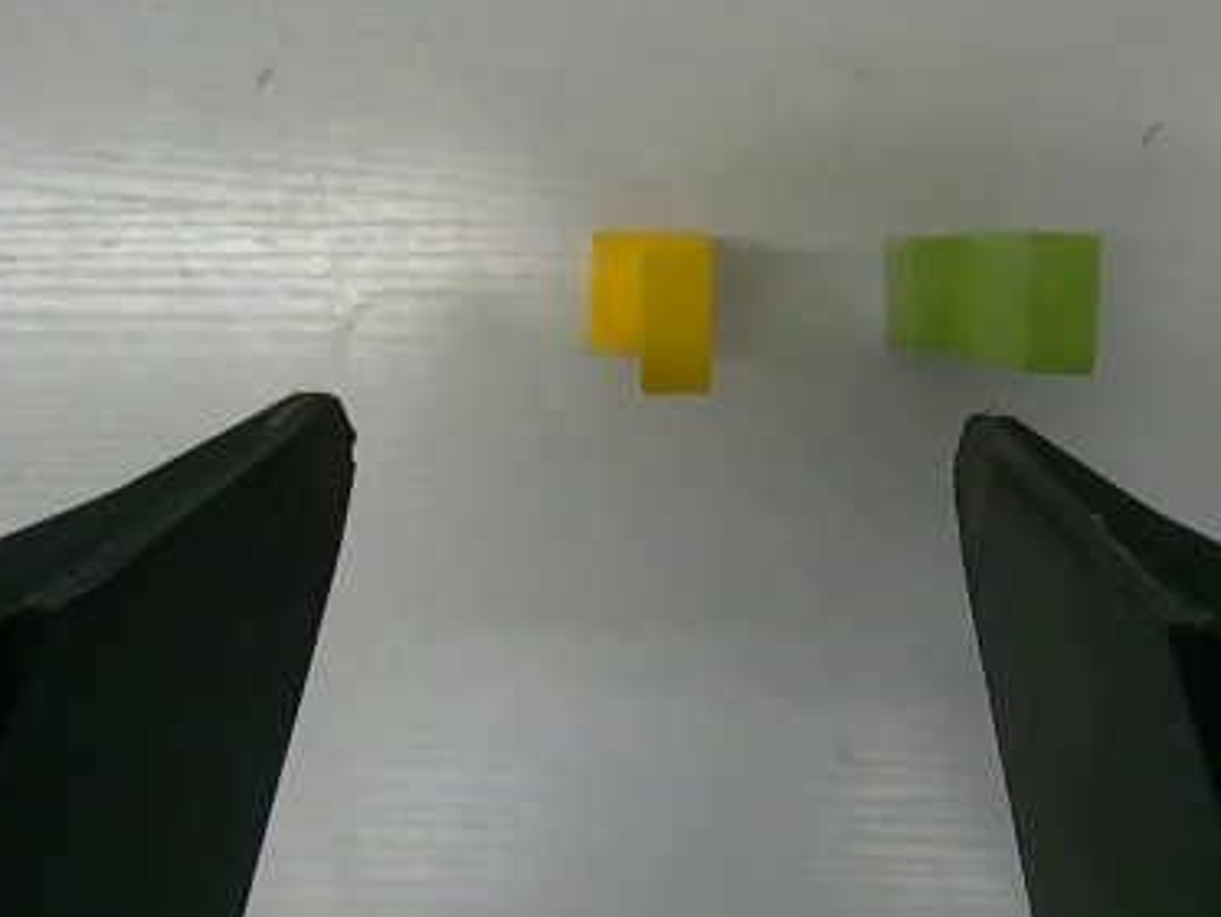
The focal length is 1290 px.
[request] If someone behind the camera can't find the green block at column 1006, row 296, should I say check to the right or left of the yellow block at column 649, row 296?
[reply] right
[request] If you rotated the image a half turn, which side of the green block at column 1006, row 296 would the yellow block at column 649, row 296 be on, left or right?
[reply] right
